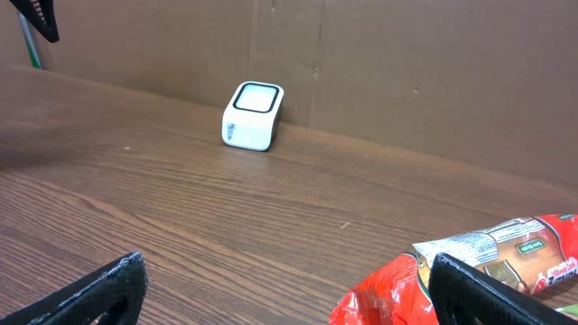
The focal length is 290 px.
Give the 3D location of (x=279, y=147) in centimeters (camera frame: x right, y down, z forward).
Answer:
(-1.3, -2.5, 54.4)

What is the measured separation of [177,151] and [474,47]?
52.2 cm

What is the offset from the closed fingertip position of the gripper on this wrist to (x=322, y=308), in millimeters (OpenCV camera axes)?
(34, 101, 174)

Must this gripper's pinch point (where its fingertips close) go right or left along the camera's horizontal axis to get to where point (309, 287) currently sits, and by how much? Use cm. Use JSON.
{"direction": "right", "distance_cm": 2.3}

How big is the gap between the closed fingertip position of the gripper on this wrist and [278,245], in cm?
24.5

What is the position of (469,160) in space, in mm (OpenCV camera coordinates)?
(348, -2, 554)

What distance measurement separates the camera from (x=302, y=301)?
0.272 meters

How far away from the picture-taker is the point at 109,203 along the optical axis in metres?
0.365

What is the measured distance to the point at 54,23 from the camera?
34.5cm

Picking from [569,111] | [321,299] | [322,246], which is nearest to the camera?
[321,299]

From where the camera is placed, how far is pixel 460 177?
50.7cm

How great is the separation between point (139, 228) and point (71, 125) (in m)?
0.344

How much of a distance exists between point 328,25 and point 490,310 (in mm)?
551

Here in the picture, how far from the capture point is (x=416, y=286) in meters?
0.236

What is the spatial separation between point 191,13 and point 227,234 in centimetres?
50.9

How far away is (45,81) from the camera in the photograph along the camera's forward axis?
2.429 ft

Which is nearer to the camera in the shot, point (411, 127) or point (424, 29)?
point (424, 29)

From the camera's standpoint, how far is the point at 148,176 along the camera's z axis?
0.423 metres

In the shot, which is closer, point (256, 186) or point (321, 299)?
point (321, 299)

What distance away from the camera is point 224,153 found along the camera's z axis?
50.4 cm

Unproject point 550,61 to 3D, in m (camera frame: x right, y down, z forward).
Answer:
(0.411, -0.155, 0.452)

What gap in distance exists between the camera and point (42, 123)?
0.537m

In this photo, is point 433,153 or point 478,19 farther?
point 433,153

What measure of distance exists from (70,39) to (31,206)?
0.639 metres

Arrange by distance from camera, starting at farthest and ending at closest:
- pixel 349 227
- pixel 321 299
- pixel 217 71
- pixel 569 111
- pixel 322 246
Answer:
1. pixel 217 71
2. pixel 569 111
3. pixel 349 227
4. pixel 322 246
5. pixel 321 299

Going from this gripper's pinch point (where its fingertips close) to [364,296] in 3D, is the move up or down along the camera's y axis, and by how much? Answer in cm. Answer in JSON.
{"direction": "down", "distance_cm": 8.2}

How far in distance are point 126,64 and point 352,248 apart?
72.4 cm
